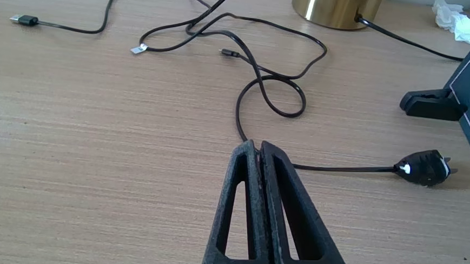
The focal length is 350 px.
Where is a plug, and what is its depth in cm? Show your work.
Location: (423, 167)
Edge pixels: (419, 152), (430, 186)
Apparent size = √((430 − 419)² + (186 − 152)²) = 36 px
Actual size ≈ 3.1 cm
Distance = focal length × actual size / apparent size = 350 × 3.1 / 36 = 30.1 cm
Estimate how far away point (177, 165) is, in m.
0.299
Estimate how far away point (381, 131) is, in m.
0.353
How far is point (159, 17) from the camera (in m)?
0.450
